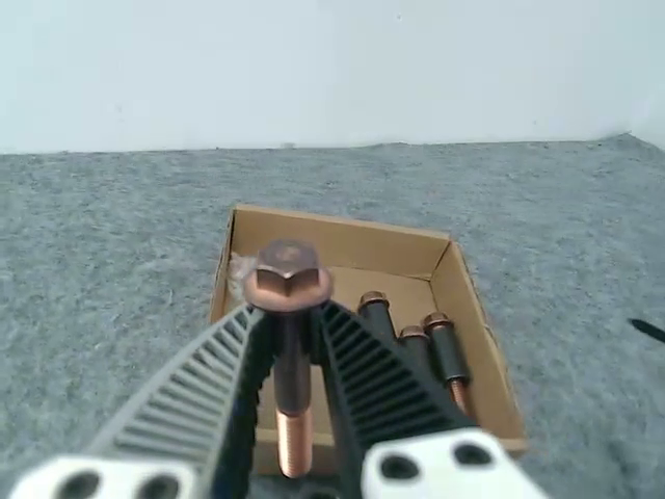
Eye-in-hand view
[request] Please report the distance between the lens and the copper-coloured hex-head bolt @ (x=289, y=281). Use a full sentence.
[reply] The copper-coloured hex-head bolt @ (x=289, y=281) lies at roughly 4.0 inches from the camera.
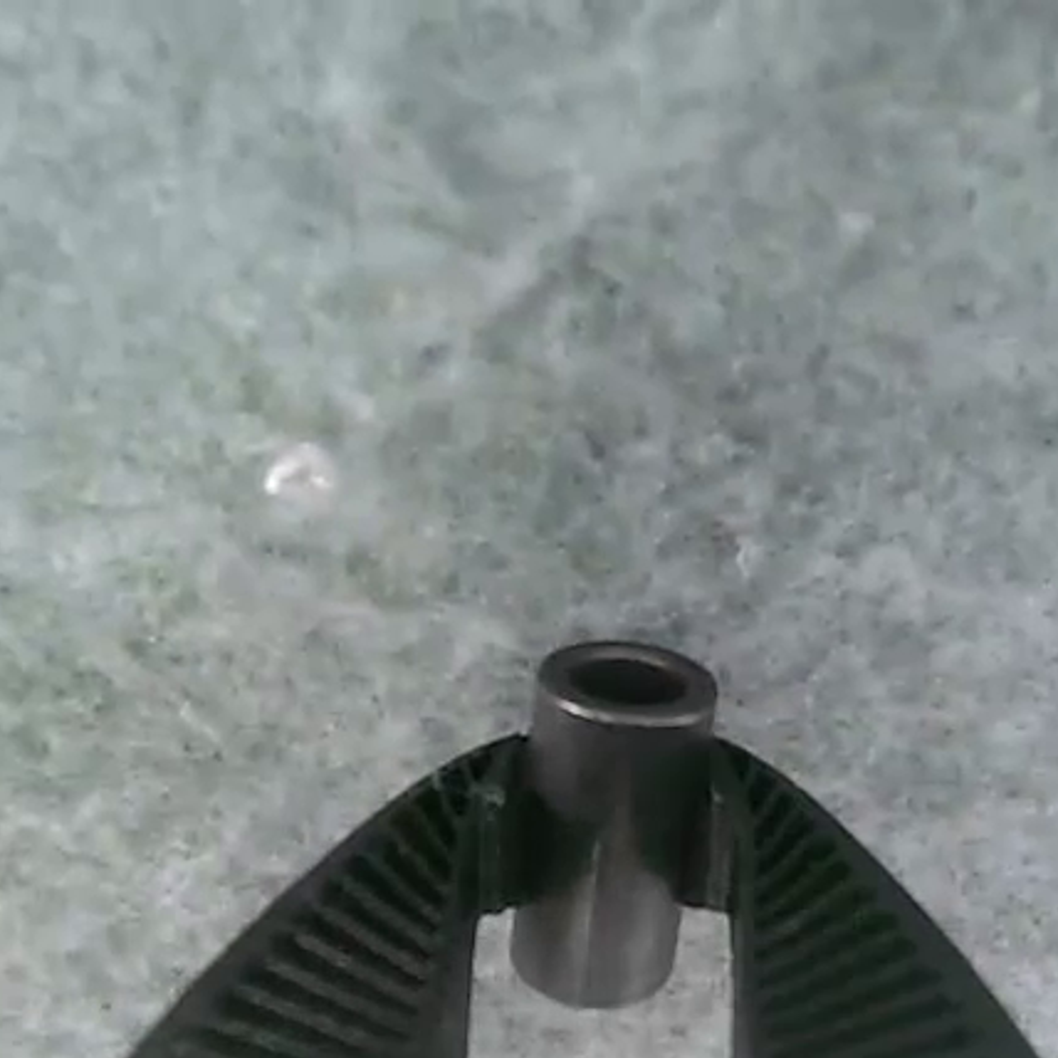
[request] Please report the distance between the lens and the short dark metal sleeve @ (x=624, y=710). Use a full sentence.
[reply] The short dark metal sleeve @ (x=624, y=710) lies at roughly 4.2 inches from the camera.
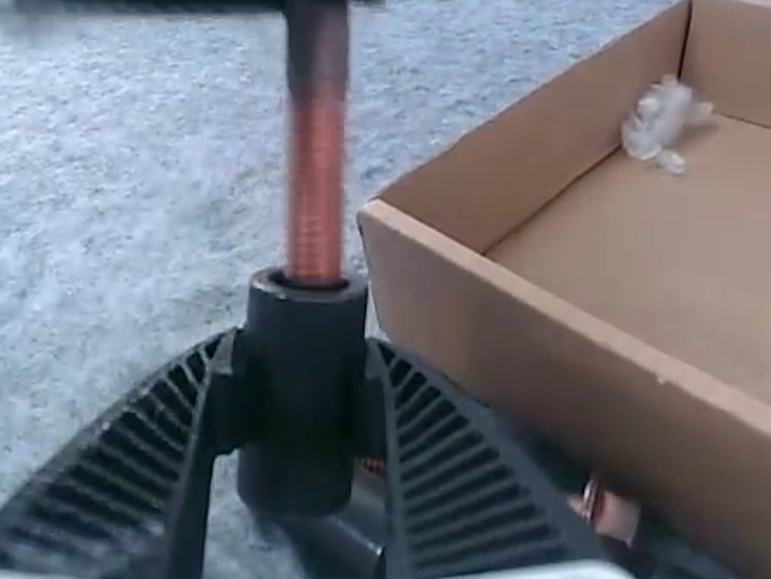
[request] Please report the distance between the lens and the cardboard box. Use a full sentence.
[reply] The cardboard box lies at roughly 7.5 inches from the camera.
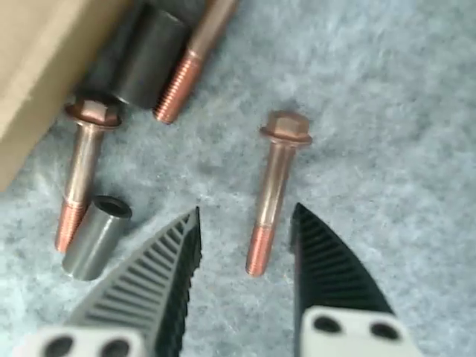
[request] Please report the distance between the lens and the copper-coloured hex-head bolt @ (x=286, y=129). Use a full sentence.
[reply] The copper-coloured hex-head bolt @ (x=286, y=129) lies at roughly 5.1 inches from the camera.
